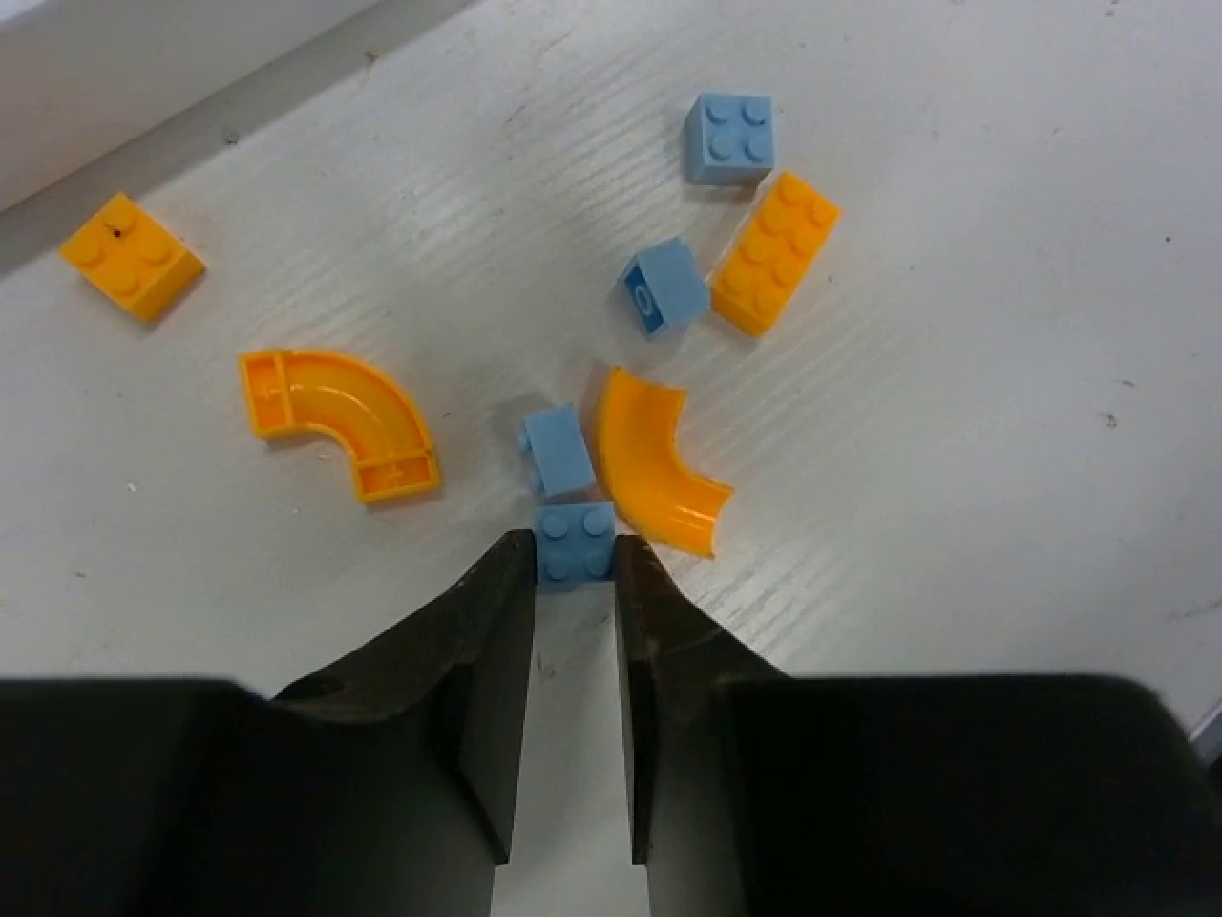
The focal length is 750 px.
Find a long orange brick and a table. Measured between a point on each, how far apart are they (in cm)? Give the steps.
Long orange brick: at (774, 251), depth: about 15.9 cm
Table: at (993, 575), depth: about 17.5 cm
Difference across the image: about 9.1 cm
Depth difference = 17.5 - 15.9 = 1.6 cm
Total distance = sqrt(difference across the image^2 + depth difference^2) = sqrt(9.1^2 + 1.6^2) = 9.2 cm
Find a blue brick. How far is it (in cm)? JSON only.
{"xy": [575, 541], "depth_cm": 14.8}
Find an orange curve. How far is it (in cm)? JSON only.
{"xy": [659, 465], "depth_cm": 15.3}
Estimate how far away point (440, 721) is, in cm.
6.6
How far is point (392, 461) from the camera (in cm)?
14.4
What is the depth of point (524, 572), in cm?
12.5
